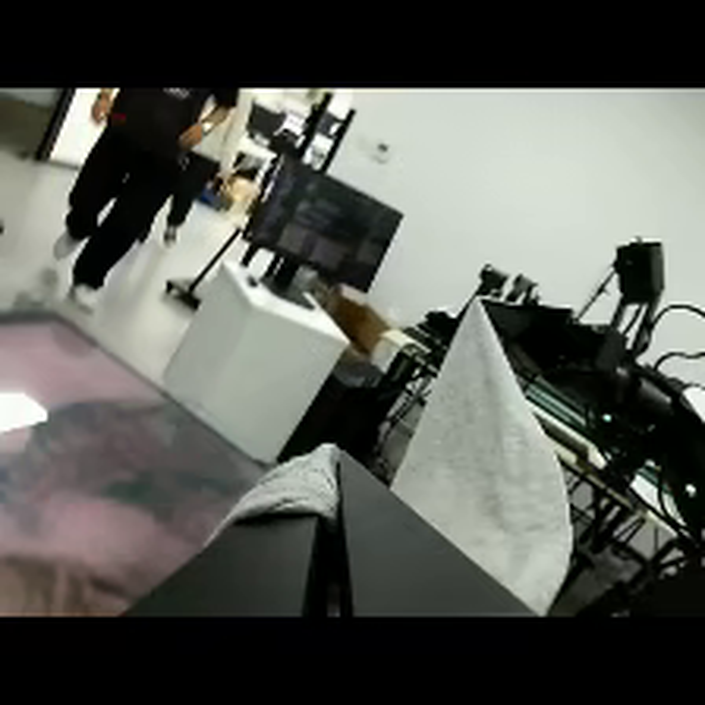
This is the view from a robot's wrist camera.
closer to camera: the point at (180,549) or the point at (310,357)?
Answer: The point at (180,549).
From where this photo was taken, how far away is the point at (143,439)? No need to be exact. Spell it out.
Answer: One thousand one hundred sixty-six millimetres.
Answer this for the image: the point at (127,445) closer to the camera than the point at (102,508)?
Answer: Nope.
Given the point at (124,372) and the point at (332,237), return the one closer to the camera.
Answer: The point at (124,372).
